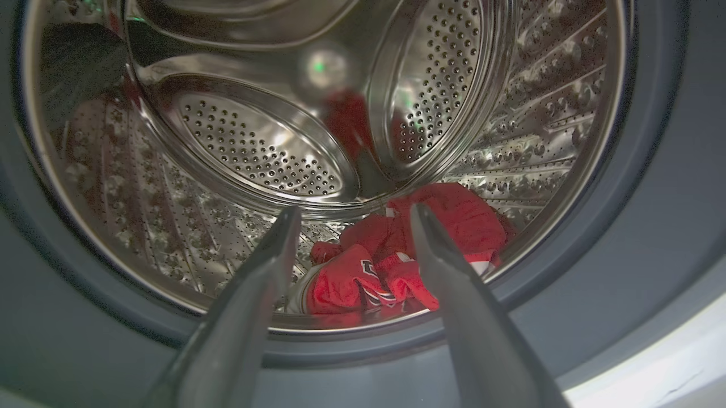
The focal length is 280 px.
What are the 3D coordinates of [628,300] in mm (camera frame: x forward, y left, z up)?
(154, -154, -60)

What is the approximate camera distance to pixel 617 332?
15.4 cm

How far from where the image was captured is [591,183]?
0.639 feet

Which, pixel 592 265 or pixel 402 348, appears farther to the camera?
pixel 402 348

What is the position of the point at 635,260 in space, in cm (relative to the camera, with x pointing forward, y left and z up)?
(15.4, -15.9, -3.7)

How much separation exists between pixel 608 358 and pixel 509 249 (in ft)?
0.35

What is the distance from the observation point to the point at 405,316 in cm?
25.4

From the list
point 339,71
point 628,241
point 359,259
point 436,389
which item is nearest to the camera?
point 628,241

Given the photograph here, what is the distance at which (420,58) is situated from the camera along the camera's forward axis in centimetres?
39.4

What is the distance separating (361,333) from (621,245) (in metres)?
0.20

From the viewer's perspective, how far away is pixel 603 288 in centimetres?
16.8

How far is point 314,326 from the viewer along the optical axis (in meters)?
0.24

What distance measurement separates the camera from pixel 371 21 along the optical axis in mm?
369

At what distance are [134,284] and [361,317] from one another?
7.06 inches

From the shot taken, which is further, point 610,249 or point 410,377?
point 410,377

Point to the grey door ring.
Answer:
(651, 187)

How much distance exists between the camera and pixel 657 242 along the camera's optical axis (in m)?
0.14

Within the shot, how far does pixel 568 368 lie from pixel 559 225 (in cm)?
9.8
